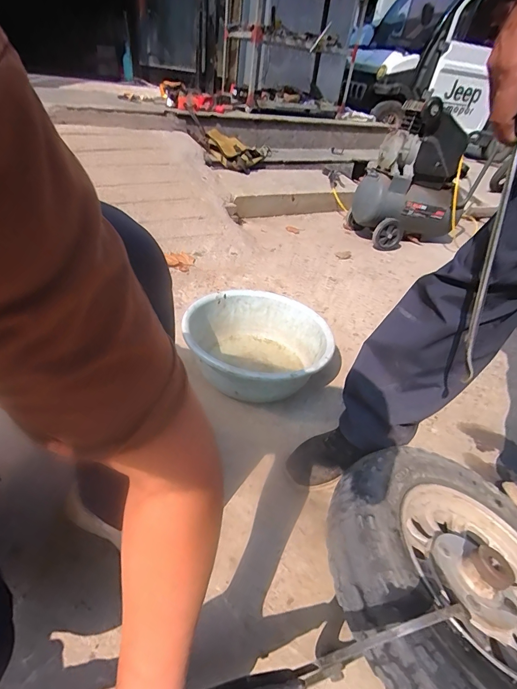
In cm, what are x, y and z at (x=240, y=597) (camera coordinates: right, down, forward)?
(-2.8, 38.7, 51.9)

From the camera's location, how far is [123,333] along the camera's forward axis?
0.186 meters

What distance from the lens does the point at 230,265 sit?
1440 millimetres

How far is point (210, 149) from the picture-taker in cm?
189.8

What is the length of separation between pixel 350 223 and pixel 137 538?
6.167 ft

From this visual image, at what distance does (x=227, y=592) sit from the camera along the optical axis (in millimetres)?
522

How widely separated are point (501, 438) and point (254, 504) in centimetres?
60.8

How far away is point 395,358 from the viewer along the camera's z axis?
64.0cm

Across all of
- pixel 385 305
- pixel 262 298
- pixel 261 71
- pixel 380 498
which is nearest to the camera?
pixel 380 498

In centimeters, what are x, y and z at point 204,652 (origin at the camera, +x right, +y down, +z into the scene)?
(-7.4, 41.9, 45.4)

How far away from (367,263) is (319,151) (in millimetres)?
1085

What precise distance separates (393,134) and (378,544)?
1.553 m

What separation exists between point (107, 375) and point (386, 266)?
1.577m

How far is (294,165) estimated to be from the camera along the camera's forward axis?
85.07 inches

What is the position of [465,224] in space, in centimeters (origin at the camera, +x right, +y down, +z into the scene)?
(111.0, -63.5, 202.6)

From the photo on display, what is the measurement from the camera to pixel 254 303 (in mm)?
1024

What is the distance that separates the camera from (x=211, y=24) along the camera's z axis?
2.133 m

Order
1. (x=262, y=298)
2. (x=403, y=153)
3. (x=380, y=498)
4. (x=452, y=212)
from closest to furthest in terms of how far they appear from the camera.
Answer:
(x=380, y=498), (x=262, y=298), (x=403, y=153), (x=452, y=212)

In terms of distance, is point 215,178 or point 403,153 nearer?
point 403,153

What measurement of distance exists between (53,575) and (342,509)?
0.441 metres

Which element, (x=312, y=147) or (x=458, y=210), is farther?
(x=312, y=147)

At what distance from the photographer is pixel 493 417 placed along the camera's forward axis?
911mm

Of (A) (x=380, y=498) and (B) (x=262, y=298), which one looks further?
(B) (x=262, y=298)
